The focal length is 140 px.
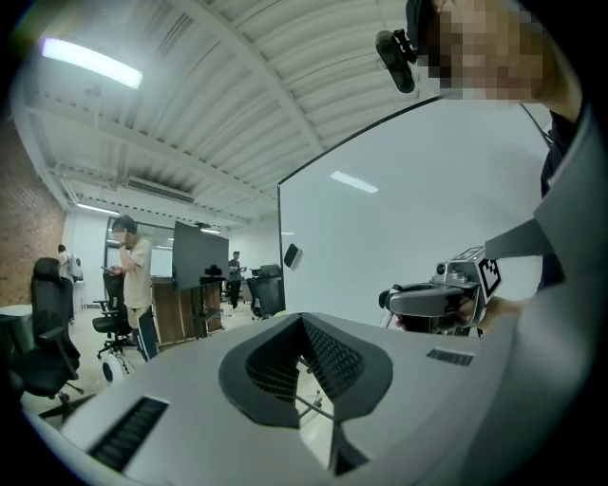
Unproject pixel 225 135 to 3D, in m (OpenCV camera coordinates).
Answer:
(-1.026, -1.428, 1.579)

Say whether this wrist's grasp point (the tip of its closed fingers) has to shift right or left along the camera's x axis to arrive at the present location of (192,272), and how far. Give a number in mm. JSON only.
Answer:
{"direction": "left", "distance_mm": 1264}

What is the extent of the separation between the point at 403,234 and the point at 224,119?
2138 millimetres

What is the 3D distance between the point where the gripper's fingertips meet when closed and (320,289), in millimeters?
496

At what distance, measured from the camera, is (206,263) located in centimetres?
172.2

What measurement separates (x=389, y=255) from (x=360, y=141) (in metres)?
0.45

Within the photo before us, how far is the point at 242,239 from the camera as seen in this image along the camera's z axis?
4988mm

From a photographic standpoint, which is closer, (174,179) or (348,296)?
(348,296)

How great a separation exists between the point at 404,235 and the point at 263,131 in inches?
82.01

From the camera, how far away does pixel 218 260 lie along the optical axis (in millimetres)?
2054

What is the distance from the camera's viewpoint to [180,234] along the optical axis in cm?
124.2

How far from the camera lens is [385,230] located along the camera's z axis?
0.42 metres

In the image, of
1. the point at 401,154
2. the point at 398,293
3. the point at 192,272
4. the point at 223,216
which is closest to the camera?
the point at 398,293

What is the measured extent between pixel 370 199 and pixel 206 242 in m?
2.00

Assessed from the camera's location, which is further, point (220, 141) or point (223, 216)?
point (223, 216)

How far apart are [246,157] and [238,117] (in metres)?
0.79

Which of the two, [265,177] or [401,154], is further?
[265,177]

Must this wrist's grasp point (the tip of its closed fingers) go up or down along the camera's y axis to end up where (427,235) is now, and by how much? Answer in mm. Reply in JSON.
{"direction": "up", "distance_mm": 62}

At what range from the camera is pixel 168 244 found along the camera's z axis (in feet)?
12.63

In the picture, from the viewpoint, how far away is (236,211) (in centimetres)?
433.6

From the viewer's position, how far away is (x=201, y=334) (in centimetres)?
160.0

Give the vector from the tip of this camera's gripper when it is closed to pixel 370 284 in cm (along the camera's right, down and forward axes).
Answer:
(22.3, 9.8, 32.7)

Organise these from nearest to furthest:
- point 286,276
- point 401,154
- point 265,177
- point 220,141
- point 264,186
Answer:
point 401,154
point 286,276
point 220,141
point 265,177
point 264,186

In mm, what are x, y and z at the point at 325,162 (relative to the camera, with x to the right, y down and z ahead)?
(114, -349, 605)

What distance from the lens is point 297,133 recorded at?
173.6 centimetres

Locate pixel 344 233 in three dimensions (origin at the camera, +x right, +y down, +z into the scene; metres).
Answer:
(0.164, -0.022, 0.520)

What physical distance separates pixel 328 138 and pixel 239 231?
4375 mm
